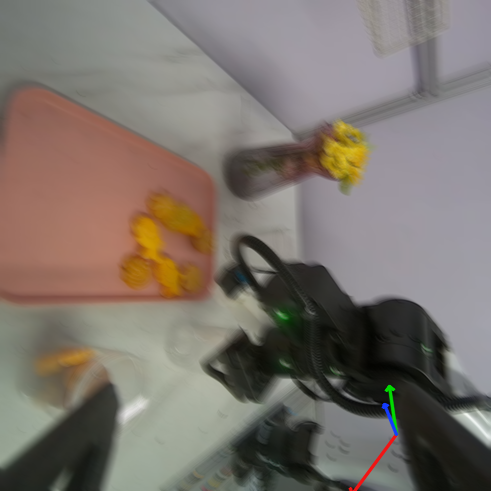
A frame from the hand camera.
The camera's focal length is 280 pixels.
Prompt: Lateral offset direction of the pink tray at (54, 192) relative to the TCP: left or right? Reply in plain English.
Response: Left, no doubt.

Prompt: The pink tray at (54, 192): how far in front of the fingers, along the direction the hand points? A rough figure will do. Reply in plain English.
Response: 9in.

